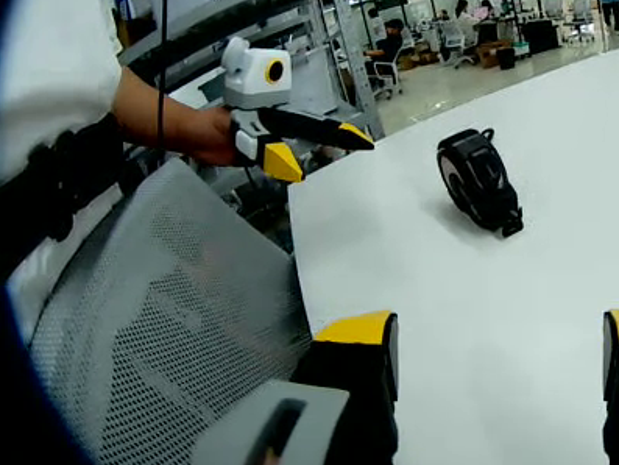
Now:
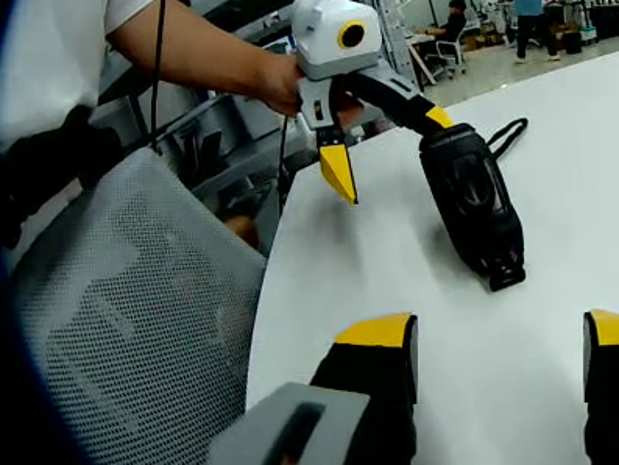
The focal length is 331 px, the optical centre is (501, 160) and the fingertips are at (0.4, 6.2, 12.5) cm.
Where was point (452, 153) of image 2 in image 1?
[470, 148]
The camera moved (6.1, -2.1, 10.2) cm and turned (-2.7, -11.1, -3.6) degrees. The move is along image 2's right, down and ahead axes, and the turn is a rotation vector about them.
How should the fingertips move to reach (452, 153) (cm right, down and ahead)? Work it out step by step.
Same point in image 1: (470, 148)
Lens distortion: small
Corrected for the turn = (470, 148) rotated by (2.7, 11.1, 3.6) degrees = (536, 132)
Shift in x = 536 - 452 = 84 px
Pixels from centre = 536 - 501 = 35 px
Depth = (focal length * move right - pixels from centre * move ahead) / shift = (331 * 6.1 - 35 * 10.2) / 84 = (2019.1 - 357) / 84 = 1662.1 / 84 = 19.8 cm
Right of the camera = (x - centre x) * depth / focal length = (452 - 501) * 19.8 / 331 = -2.9 cm
Down from the camera = (y - centre y) * depth / focal length = (153 - 160) * 19.8 / 331 = -0.4 cm
Offset = (right, down, depth) - fingertips = (-2.9, -0.4, 19.8) - (0.4, 6.2, 12.5) = (-3.3, -6.6, 7.3) cm
Would the fingertips close on that exact spot? no
